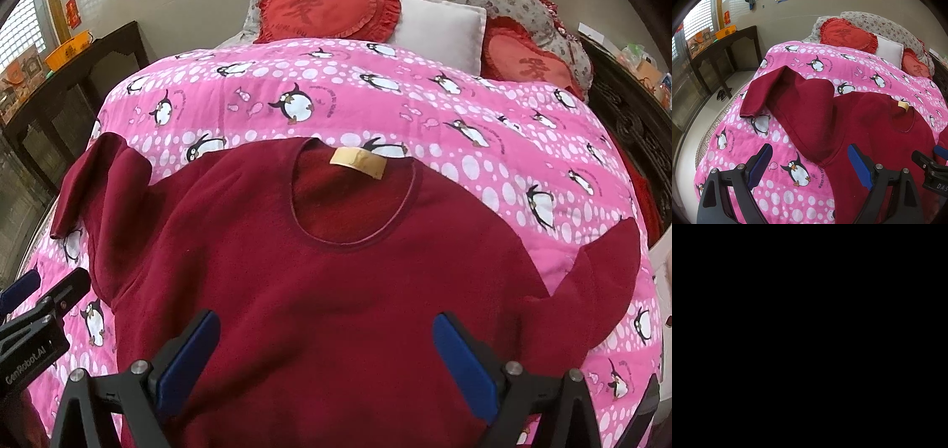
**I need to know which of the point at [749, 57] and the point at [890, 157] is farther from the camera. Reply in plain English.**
Given the point at [749, 57] and the point at [890, 157], the farther one from the lens is the point at [749, 57].

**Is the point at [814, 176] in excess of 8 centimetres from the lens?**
yep

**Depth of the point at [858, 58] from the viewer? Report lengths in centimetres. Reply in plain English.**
The range from the camera to the point at [858, 58] is 29.4 centimetres.

